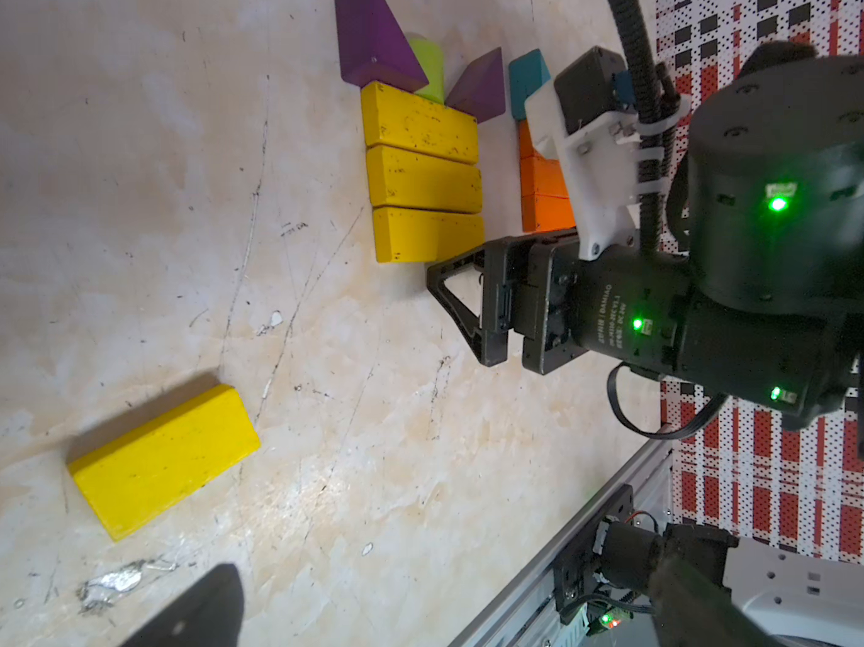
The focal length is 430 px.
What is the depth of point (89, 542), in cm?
16.2
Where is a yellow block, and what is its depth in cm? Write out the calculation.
Position in the image: (140, 473)
Endpoints: (148, 422), (187, 495)
Size in the image = √((187 - 148)² + (495 - 422)²) = 83 px
Real size ≈ 3.2 cm
Depth = focal length × real size / size in the image = 430 × 3.2 / 83 = 16.6 cm
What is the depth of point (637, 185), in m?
0.20
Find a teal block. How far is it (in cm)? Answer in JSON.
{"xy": [526, 70], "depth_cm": 33.4}
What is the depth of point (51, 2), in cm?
14.8
